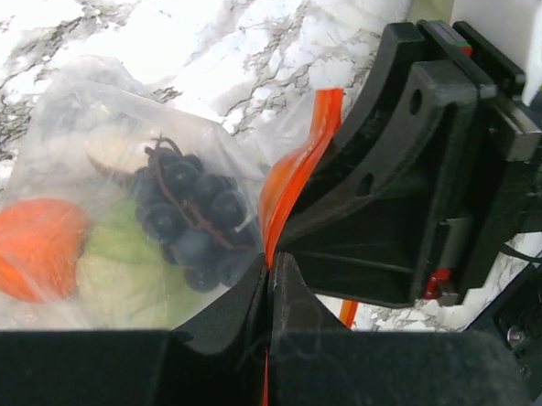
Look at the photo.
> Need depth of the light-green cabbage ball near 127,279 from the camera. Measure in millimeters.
Roughly 298 mm from the viewpoint.
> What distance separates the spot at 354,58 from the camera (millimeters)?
Around 471 mm.
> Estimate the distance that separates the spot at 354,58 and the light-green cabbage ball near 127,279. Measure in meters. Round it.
Roughly 0.35 m in a straight line.
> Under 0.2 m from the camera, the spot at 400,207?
yes
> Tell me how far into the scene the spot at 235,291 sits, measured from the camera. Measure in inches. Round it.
Estimated at 4 in.
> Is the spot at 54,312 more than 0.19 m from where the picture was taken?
yes
